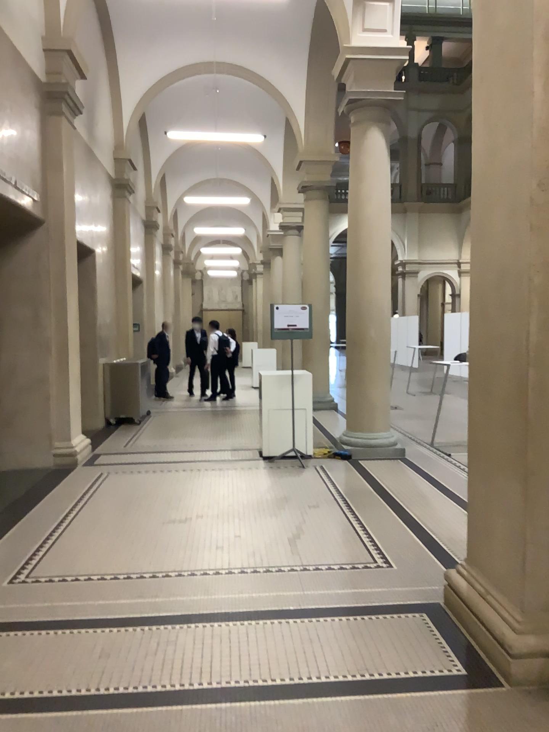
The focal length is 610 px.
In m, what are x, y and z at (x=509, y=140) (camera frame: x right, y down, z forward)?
(1.05, -0.97, 2.72)

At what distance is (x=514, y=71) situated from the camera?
104 inches

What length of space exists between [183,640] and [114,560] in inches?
45.6

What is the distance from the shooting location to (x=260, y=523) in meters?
4.62

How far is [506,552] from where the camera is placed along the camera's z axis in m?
2.79

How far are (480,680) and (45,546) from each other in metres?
2.93

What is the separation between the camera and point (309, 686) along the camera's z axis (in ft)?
8.61

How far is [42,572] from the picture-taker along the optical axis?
12.6 feet

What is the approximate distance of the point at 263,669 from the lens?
9.04 feet

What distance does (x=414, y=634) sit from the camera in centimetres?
306

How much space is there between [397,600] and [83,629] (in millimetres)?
1707

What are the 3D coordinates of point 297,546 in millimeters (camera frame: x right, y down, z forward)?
(166, 1301, 4219)

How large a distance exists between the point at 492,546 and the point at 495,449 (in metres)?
0.46

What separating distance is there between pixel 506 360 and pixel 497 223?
0.64m

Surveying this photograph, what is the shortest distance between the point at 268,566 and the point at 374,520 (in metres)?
1.09

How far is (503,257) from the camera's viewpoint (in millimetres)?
2812

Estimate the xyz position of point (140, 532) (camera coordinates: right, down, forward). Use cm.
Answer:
(-97, 127, 446)

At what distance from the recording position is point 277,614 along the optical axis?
328cm
